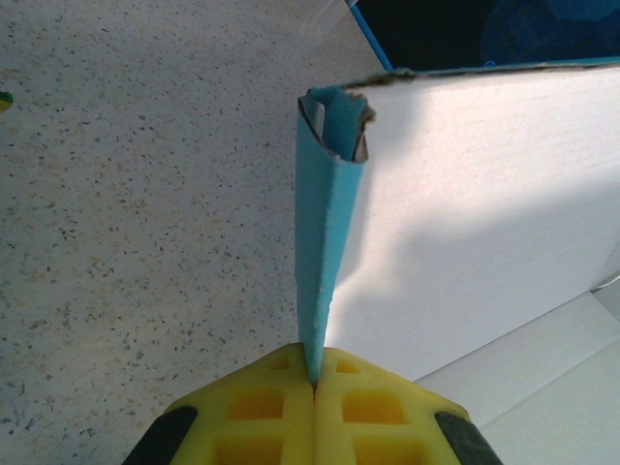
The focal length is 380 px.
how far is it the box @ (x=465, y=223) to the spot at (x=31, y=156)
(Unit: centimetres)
20.4cm

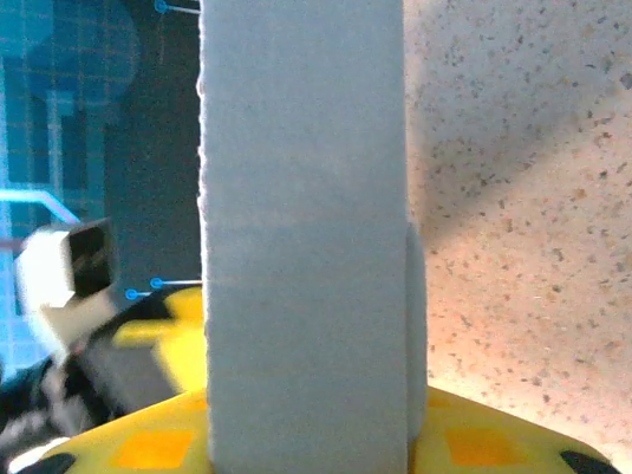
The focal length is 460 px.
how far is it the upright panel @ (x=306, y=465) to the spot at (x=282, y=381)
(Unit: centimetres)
1.2cm

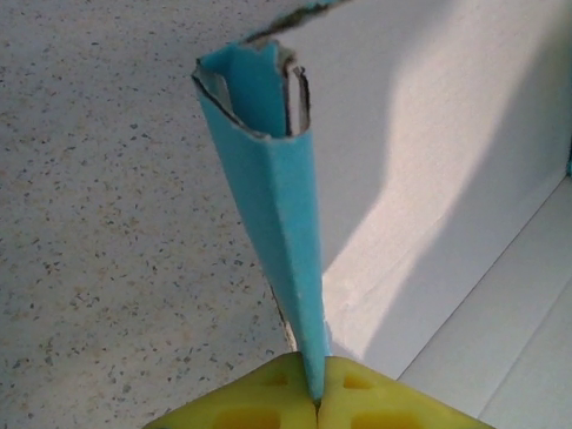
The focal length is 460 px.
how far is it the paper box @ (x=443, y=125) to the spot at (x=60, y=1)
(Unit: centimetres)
29.0cm

